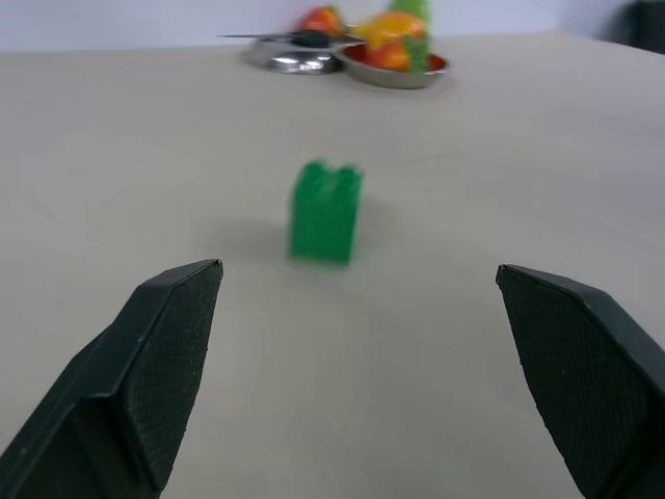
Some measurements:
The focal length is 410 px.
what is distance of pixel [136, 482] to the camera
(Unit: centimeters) 6.3
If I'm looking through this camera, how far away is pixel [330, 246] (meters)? 0.203
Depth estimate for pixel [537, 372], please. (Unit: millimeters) 82
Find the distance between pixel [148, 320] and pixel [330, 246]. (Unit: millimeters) 141
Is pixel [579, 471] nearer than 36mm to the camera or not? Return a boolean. false
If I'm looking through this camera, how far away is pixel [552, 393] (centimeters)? 7.7
